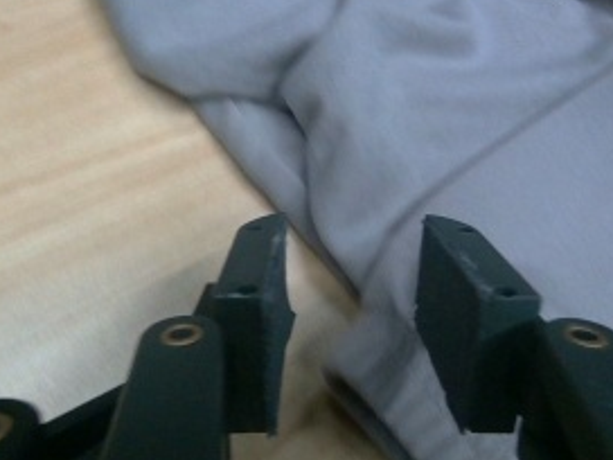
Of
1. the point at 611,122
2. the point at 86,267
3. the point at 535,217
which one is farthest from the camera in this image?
the point at 611,122

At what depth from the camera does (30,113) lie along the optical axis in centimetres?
14.7

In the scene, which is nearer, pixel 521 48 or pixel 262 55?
pixel 262 55

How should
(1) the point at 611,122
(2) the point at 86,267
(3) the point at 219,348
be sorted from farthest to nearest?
1. (1) the point at 611,122
2. (2) the point at 86,267
3. (3) the point at 219,348

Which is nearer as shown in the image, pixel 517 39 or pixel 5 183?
pixel 5 183

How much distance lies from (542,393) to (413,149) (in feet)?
0.308

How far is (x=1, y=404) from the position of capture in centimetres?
6.0

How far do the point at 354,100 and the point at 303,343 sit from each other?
0.074 metres

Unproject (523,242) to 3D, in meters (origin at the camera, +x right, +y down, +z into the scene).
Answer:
(0.064, 0.004, 0.143)

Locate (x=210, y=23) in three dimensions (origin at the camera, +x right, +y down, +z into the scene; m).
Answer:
(-0.031, -0.067, 0.161)

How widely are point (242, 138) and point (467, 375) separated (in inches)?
3.92

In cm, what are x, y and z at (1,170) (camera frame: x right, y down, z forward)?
(-8.5, -1.7, 13.7)

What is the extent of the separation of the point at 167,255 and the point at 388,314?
6.0 centimetres

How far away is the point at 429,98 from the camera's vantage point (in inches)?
6.58

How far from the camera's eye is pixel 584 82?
7.40 inches

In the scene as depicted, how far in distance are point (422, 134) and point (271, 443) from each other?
10.3 cm

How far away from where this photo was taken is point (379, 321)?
0.367 feet

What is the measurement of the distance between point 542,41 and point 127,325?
0.609 ft

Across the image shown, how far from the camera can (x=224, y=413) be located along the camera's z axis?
0.060 meters

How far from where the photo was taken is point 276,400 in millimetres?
82

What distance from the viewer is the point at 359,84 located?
0.153 meters

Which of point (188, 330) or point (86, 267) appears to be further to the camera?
point (86, 267)

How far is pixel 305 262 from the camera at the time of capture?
0.420 ft
